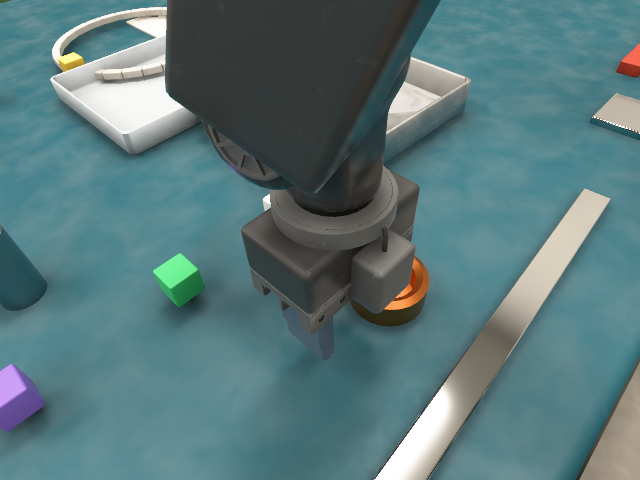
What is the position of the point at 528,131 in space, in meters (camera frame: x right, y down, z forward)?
(0.264, -0.137, 0.549)

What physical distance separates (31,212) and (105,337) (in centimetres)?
20.9

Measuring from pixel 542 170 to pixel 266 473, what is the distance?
1.397 ft

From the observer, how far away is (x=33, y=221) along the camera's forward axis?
46.8cm

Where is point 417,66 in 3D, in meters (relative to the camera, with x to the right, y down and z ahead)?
(0.135, -0.240, 0.601)

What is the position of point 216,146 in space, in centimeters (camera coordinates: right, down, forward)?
(-3.8, -3.5, 16.0)

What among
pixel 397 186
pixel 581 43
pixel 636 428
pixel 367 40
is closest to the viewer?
pixel 367 40

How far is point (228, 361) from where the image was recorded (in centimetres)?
34.7

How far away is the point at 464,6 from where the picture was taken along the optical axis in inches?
33.12

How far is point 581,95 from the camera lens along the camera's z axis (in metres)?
0.603

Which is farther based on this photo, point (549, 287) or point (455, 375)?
point (549, 287)

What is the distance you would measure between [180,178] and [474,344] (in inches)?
14.38

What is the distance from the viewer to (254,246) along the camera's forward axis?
233 millimetres

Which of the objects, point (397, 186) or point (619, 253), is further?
point (619, 253)

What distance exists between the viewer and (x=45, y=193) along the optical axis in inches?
19.66

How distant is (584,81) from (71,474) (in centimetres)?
75.3

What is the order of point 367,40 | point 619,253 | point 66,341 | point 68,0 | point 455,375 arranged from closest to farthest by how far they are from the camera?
point 367,40 < point 455,375 < point 66,341 < point 619,253 < point 68,0

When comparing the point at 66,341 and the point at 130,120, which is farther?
the point at 130,120

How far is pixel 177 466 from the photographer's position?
295mm

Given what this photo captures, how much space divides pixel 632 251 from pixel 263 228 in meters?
0.370

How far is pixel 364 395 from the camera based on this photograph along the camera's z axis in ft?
1.064

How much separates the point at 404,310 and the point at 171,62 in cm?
26.8

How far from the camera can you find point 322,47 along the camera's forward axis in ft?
0.339
